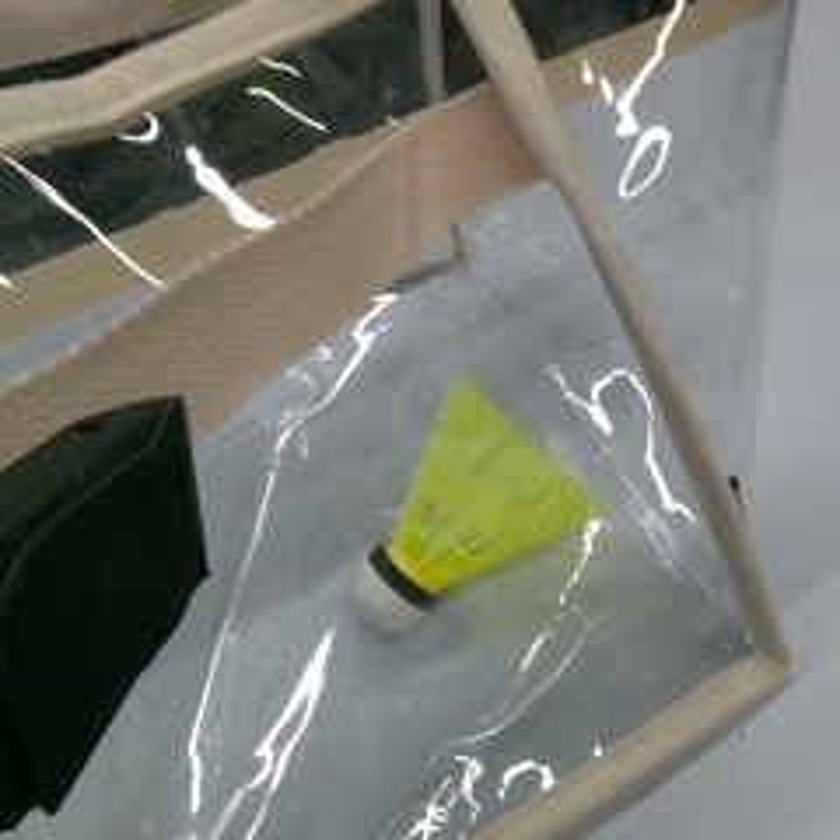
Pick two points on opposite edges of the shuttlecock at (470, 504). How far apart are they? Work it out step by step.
Physical size ≈ 7.8 cm
Edge pixels: (365, 618), (530, 441)
Size in the image = sqrt((530 - 365)^2 + (618 - 441)^2) = 242 px
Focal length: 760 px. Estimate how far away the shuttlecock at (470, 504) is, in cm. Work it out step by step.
Depth = focal length * physical size / size in the image = 760 * 7.8 / 242 = 24.5 cm
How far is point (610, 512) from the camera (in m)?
0.272
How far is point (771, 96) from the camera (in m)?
0.446
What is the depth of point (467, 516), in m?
0.242
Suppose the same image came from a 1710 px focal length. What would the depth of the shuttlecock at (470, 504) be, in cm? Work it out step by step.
Depth = focal length * physical size / size in the image = 1710 * 7.8 / 242 = 55.1 cm
